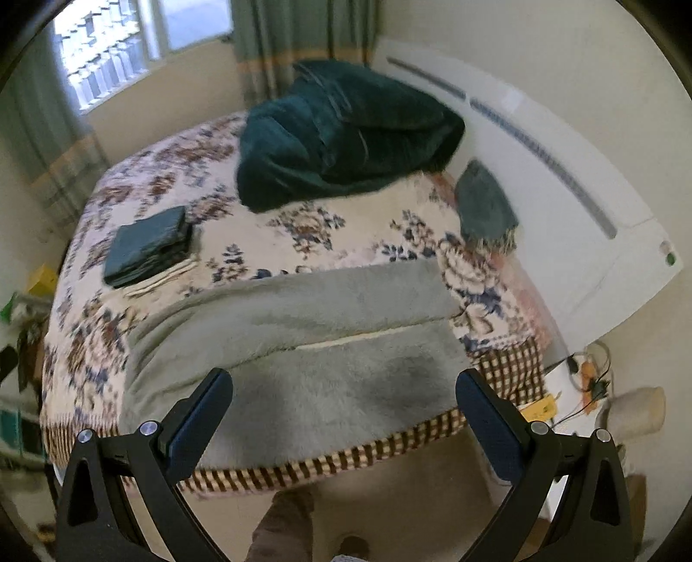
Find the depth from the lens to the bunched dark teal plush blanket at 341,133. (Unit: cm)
64 cm
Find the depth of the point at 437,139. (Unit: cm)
75 cm
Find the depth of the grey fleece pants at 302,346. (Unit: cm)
56 cm
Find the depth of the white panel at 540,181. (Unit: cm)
57 cm
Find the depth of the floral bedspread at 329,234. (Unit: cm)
72 cm
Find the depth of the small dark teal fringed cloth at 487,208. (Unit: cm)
74 cm
